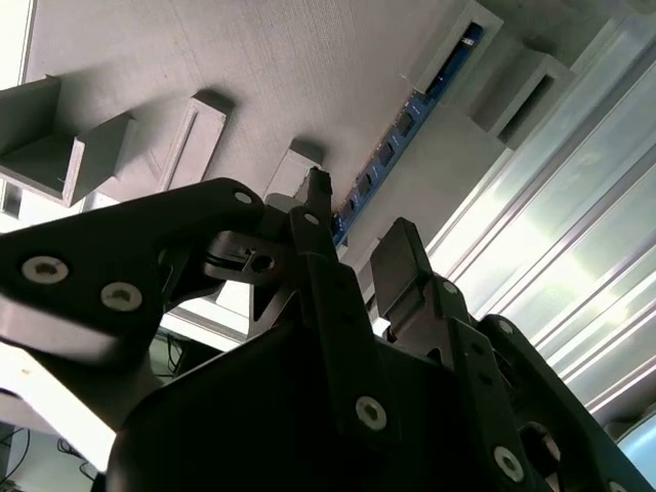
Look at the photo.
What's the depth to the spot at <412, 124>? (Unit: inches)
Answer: 6.6 in
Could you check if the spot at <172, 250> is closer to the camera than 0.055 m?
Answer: no
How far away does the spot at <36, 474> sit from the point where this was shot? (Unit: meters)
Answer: 1.590 m
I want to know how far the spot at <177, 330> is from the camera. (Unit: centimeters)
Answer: 26.4 cm
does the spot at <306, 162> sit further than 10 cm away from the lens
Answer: yes
